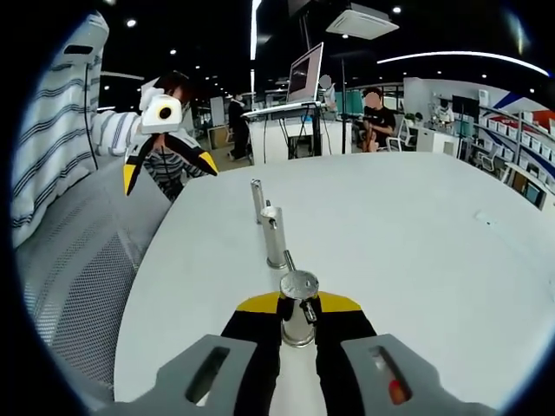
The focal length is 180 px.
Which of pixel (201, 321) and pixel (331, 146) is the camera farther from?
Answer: pixel (331, 146)
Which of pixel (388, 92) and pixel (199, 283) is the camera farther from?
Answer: pixel (388, 92)
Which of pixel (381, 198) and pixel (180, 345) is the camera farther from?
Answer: pixel (381, 198)
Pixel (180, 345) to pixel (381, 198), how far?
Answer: ~35.7 centimeters
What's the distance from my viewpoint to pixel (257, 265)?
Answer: ~19.4 centimeters
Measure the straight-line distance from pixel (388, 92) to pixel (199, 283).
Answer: ~646.5 centimeters
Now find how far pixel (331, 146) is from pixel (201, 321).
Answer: ~209.4 centimeters
